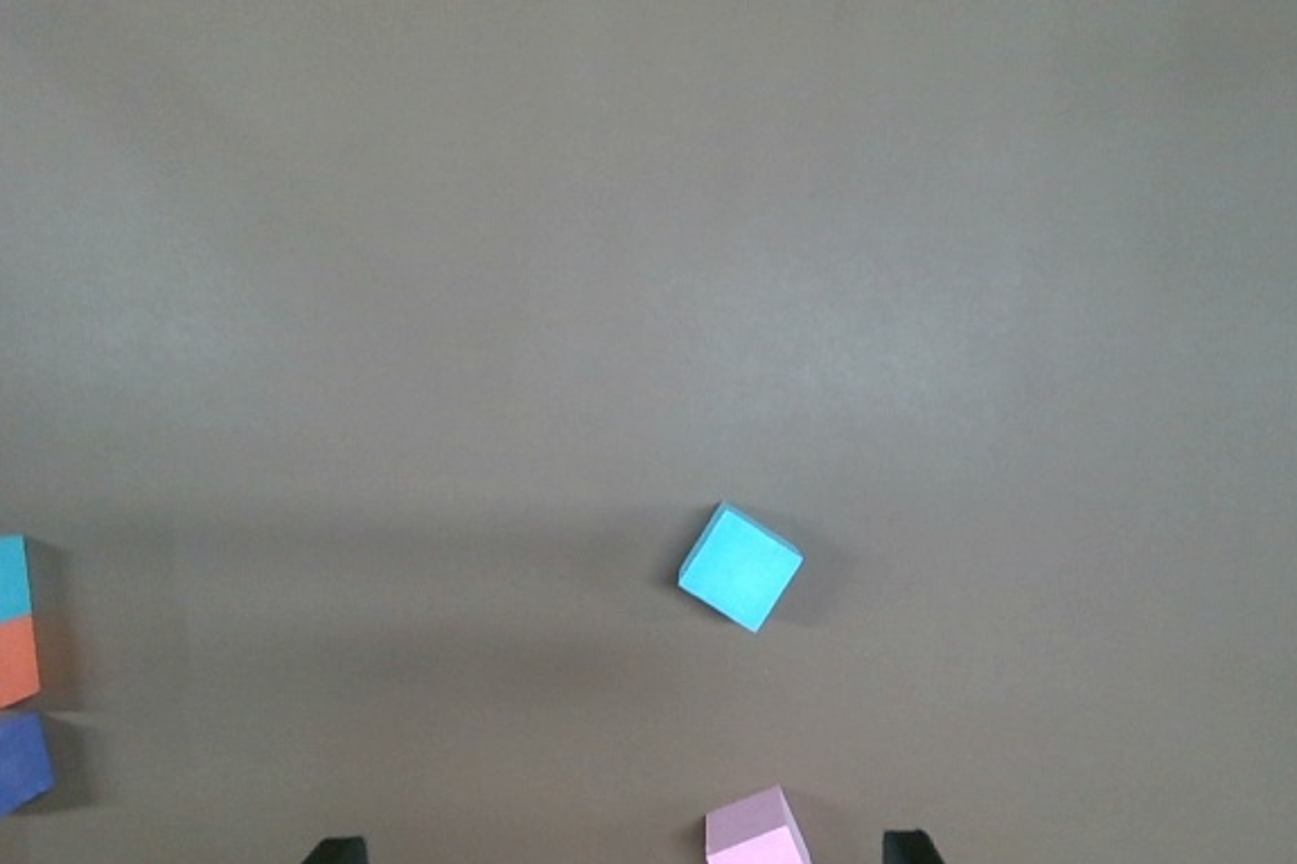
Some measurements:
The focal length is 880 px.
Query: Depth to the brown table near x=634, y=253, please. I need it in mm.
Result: 598 millimetres
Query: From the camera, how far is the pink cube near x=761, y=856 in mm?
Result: 585 millimetres
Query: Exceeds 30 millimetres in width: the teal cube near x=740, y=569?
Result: yes
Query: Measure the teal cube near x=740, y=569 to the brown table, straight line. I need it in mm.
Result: 228 millimetres
